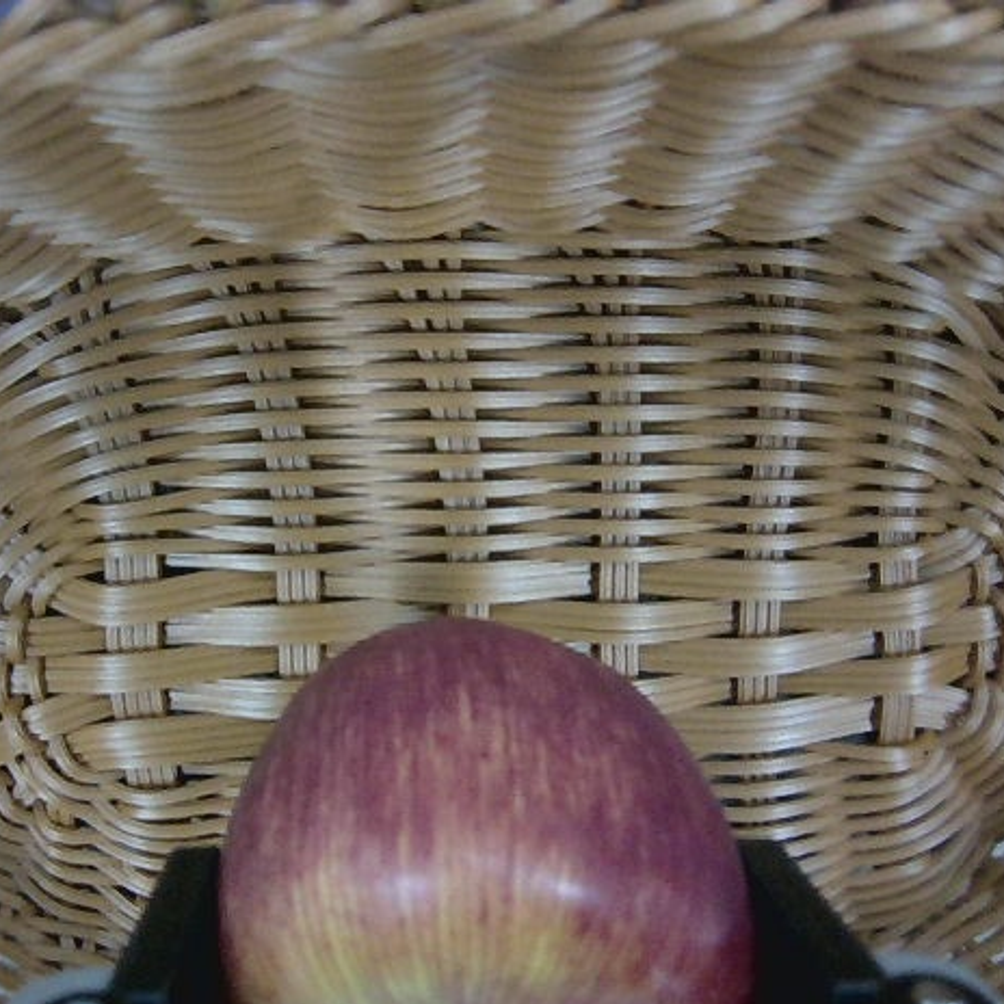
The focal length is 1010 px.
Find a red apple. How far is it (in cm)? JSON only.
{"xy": [481, 844], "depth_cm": 12.0}
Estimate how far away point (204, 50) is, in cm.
12.3
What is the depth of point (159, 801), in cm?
21.2
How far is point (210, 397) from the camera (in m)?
0.191
